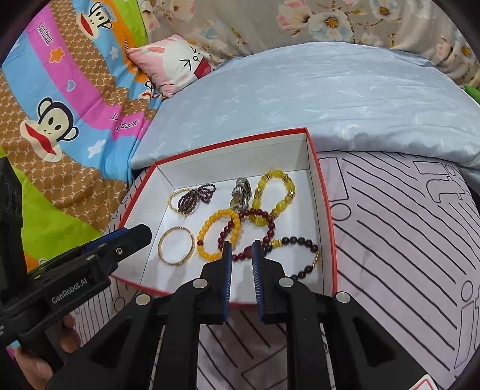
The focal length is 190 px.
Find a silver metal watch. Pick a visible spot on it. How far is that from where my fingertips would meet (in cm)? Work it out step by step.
Where the fingertips would meet: at (242, 253), depth ≈ 12.9 cm
Silver metal watch: at (241, 192), depth ≈ 21.6 cm
Ahead = object depth - fingertip depth = 21.6 - 12.9 = 8.7 cm
Right of the fingertips ≈ 0.0 cm
Down from the fingertips ≈ -4.7 cm
Straight-line distance = sqrt(ahead^2 + right^2 + down^2) = sqrt(8.7^2 + 0.0^2 + (-4.7)^2) = 9.9 cm
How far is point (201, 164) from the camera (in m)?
0.256
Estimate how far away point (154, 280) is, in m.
0.204
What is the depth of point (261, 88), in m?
0.391
